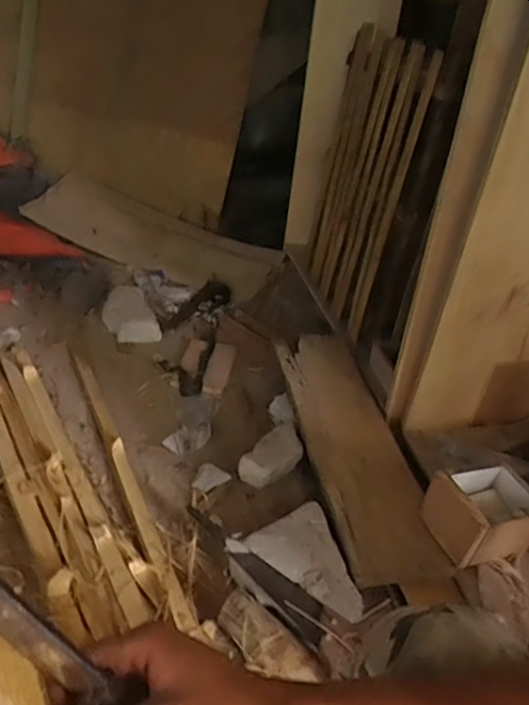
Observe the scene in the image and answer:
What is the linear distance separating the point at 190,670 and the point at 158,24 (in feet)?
6.78

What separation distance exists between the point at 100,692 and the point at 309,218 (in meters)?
1.56

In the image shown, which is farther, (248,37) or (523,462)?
(248,37)

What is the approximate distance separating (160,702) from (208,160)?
2.02 metres

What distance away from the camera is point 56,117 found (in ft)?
6.70

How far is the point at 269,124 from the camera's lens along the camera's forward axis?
183.0 centimetres

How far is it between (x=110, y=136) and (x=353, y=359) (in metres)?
1.28

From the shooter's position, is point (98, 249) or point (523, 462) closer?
point (523, 462)

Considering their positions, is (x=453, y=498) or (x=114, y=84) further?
(x=114, y=84)

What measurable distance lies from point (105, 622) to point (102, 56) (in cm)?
179.4

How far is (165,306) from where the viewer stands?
1668 millimetres

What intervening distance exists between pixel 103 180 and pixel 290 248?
766mm

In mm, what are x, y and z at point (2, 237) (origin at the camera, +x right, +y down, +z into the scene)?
(-828, -363, 1825)

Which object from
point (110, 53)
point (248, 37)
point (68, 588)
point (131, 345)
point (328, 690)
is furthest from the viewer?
point (110, 53)

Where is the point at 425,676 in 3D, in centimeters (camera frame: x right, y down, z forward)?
(9.8, 19.6, 35.2)

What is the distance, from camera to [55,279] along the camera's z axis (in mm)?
1715

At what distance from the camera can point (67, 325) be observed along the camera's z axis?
1.53 meters

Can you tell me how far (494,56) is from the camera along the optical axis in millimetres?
839

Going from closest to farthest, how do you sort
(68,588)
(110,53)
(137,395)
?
(68,588) < (137,395) < (110,53)

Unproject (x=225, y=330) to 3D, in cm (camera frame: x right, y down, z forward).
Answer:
(-10.6, -5.9, 156.7)

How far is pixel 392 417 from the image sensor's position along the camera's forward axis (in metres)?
1.23

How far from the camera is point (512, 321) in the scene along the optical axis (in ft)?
3.45

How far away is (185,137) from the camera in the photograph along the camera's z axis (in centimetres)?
210.4
